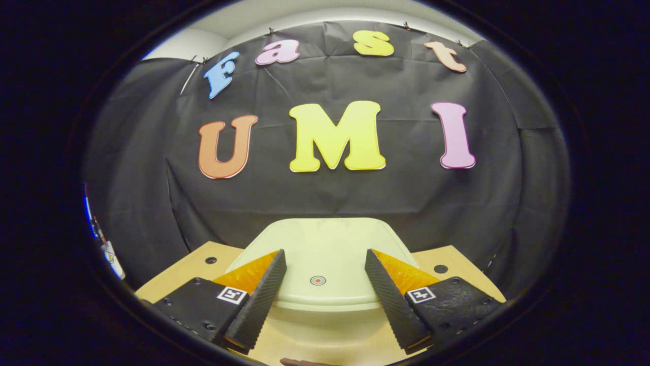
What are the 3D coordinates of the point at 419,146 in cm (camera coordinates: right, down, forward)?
(33.4, -17.5, 49.9)

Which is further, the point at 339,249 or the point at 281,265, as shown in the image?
the point at 339,249

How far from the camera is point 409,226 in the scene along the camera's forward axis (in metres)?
0.556

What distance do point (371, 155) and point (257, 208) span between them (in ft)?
1.633

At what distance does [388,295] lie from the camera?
0.269 ft

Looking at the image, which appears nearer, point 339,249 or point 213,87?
point 339,249

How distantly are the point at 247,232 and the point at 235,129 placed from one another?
51.3 cm

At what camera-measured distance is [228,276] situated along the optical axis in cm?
8.7

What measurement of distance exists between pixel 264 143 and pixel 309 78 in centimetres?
37.1

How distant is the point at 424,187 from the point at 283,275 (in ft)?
1.836

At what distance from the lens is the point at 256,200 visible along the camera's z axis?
0.615m

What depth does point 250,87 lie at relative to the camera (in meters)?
0.551

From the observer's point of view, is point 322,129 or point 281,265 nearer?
point 281,265

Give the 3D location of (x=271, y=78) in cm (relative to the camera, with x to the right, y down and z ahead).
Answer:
(-24.9, -56.9, 54.2)

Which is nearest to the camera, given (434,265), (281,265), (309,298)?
(309,298)

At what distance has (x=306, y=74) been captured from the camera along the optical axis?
52.9cm

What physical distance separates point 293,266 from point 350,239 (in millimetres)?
95

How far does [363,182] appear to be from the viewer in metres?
0.574

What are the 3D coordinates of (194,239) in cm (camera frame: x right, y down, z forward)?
(-77.5, 33.7, 66.8)

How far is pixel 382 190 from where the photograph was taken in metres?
0.562

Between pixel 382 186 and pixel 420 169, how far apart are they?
0.162 metres

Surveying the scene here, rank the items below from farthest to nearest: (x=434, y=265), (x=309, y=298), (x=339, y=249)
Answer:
(x=434, y=265) > (x=339, y=249) > (x=309, y=298)

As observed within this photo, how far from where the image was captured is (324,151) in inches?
22.68
